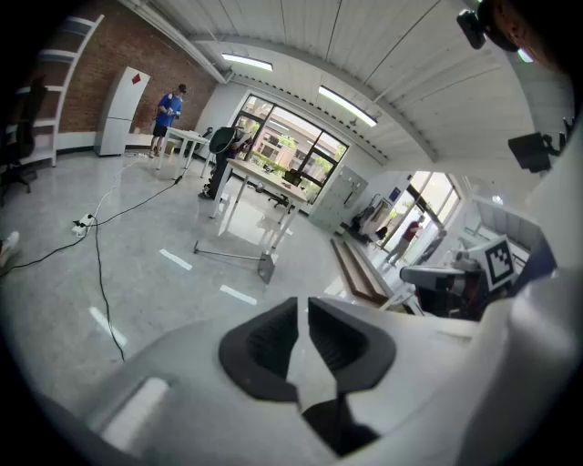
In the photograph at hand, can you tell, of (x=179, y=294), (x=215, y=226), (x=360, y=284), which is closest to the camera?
(x=179, y=294)

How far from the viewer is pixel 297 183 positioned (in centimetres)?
367.3

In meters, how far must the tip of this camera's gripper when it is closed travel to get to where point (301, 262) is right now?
1.711

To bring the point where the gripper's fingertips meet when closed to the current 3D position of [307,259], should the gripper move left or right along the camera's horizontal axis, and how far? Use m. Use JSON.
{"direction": "right", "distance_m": 0.147}

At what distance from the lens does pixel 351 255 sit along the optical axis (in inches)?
107.94

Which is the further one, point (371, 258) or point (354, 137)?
point (354, 137)

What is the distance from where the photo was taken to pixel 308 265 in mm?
1824

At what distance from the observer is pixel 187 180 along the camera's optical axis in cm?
193.3

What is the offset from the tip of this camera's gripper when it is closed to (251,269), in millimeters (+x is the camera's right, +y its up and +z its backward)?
(-425, -294, -1111)

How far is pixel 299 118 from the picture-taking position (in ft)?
11.256

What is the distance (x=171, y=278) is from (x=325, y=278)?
164.1 cm

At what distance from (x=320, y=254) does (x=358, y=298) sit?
941 mm

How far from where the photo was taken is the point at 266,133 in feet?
11.842

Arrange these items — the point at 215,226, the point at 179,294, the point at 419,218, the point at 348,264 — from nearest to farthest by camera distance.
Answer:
the point at 179,294
the point at 215,226
the point at 348,264
the point at 419,218

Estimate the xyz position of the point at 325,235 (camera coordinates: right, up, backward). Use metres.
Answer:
(0.764, -0.068, -3.566)

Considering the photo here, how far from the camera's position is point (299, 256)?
1.915 m

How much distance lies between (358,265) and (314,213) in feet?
6.261

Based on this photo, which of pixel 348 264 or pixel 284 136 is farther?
pixel 284 136

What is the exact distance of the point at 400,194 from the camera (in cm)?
393.2

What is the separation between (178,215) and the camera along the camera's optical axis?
1.195 meters

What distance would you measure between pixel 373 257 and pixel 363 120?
3.360 m

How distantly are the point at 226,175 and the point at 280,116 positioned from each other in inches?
140.31

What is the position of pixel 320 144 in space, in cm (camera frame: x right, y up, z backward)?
(71.2, 268.9, -371.3)

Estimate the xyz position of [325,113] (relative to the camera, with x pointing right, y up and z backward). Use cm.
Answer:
(79.2, 328.0, -301.7)

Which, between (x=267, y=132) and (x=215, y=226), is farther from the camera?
(x=267, y=132)

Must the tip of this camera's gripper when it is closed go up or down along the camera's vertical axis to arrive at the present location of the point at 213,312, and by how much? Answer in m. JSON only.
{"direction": "down", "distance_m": 0.449}

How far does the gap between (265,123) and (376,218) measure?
14.495 feet
